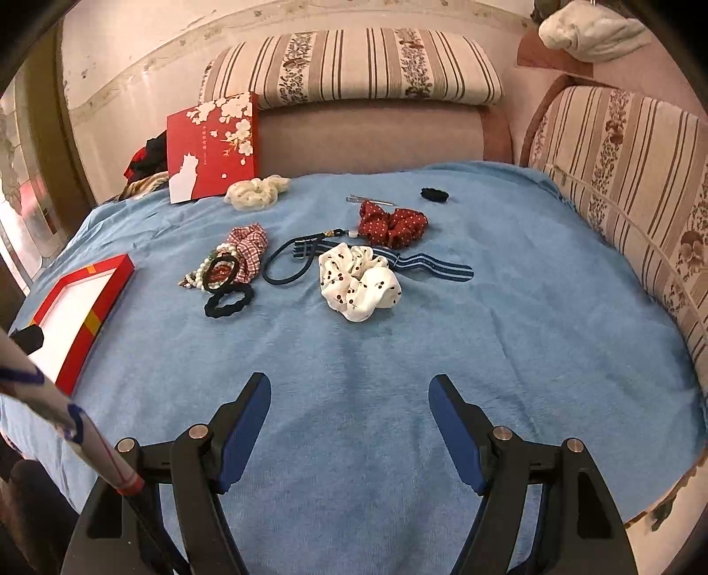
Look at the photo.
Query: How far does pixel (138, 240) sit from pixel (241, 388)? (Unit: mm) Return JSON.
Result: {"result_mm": 446}
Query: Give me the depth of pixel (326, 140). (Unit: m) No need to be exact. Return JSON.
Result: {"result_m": 0.54}
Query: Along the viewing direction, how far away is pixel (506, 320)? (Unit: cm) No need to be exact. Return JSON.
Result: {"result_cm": 23}
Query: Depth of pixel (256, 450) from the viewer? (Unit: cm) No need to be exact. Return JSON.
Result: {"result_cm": 17}
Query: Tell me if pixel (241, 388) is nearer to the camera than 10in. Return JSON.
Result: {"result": true}
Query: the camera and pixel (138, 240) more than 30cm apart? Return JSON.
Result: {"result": true}
